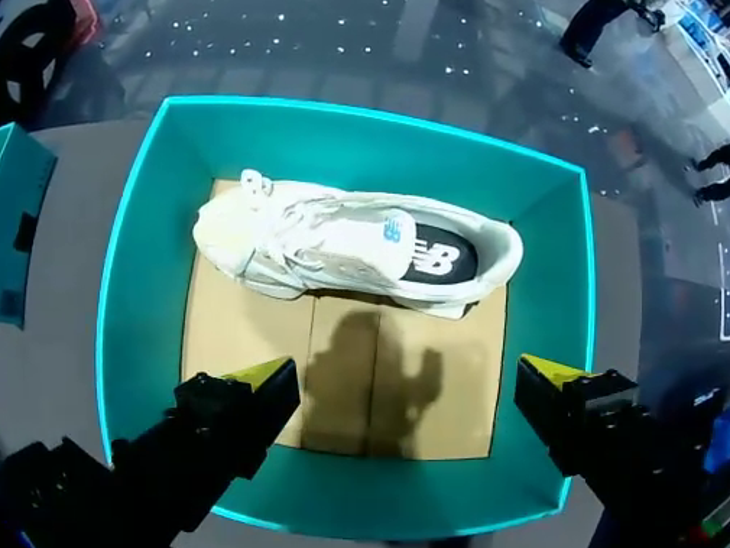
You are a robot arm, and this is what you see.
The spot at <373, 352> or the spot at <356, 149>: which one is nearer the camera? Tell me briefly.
The spot at <356, 149>.
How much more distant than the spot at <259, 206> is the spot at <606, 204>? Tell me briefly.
The gap is 12.8 centimeters.
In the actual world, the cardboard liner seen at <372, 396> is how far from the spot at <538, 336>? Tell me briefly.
Just about 17.4 centimeters.
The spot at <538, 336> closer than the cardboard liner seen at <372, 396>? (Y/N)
Y
